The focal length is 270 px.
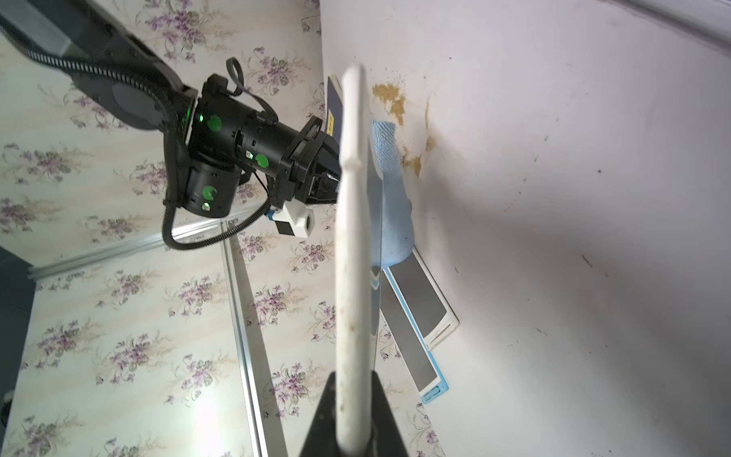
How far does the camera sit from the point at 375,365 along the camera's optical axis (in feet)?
2.41

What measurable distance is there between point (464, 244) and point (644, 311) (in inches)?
6.47

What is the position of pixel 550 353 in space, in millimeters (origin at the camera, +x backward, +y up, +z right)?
(-252, -105, 166)

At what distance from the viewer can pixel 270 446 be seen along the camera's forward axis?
634 millimetres

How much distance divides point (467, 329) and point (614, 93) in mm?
292

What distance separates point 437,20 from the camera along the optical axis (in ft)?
0.88

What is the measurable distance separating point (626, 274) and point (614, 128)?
86 mm

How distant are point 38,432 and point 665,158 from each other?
114.8 cm

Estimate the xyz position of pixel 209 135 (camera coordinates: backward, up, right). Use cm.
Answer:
(-26.1, 8.6, -15.4)

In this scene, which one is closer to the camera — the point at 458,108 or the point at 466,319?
the point at 458,108

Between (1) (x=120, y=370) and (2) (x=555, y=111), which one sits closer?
(2) (x=555, y=111)

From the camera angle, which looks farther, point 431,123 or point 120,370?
point 120,370

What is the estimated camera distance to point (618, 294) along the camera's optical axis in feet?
0.61

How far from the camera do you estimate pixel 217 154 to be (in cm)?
27.3

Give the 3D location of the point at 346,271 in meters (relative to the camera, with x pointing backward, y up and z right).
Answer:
(-0.065, -0.010, -0.005)

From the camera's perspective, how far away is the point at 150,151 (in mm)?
695

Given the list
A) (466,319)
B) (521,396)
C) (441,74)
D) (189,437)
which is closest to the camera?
(441,74)

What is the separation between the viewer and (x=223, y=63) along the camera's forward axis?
2.033 ft

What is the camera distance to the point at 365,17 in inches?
15.43

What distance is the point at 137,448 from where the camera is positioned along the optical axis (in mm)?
611

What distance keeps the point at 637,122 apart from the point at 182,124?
1.111ft

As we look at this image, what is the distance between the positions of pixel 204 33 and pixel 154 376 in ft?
2.60

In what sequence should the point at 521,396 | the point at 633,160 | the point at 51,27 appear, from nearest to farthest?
1. the point at 633,160
2. the point at 51,27
3. the point at 521,396
